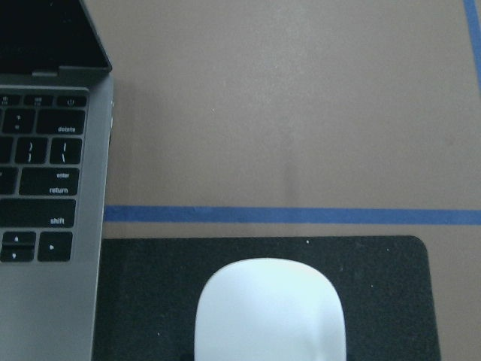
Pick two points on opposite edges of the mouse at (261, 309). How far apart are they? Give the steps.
Actual size ≈ 6.8 cm
Edge pixels: (197, 309), (342, 309)
Apparent size = 342 − 197 = 145 px
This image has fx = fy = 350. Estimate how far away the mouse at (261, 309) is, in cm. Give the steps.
Distance = focal length × actual size / apparent size = 350 × 6.8 / 145 = 16.4 cm
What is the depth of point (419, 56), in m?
0.251
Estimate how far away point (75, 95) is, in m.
0.211
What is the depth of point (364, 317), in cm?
20.6
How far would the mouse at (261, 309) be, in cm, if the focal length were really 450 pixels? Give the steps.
Distance = focal length × actual size / apparent size = 450 × 6.8 / 145 = 21.1 cm
